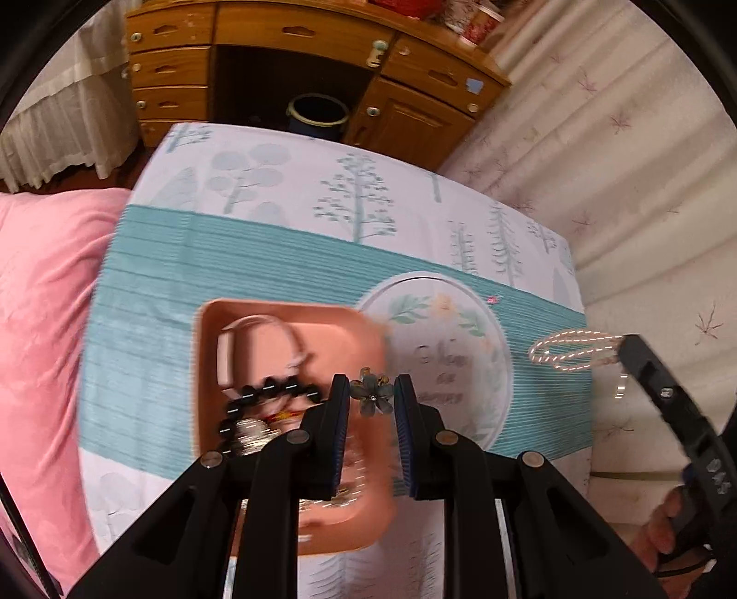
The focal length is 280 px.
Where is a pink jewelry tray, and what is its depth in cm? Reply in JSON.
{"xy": [341, 342], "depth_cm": 23.2}
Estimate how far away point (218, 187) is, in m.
0.231
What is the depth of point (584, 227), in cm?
43.1
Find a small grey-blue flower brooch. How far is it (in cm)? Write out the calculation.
Position in the image: (374, 391)
Endpoints: (371, 372), (371, 416)
Size in the image = 416 - 372 = 44 px
True size ~ 2.1 cm
Depth = focal length * true size / size in the image = 280 * 2.1 / 44 = 13.4 cm
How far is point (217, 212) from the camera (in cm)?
22.5
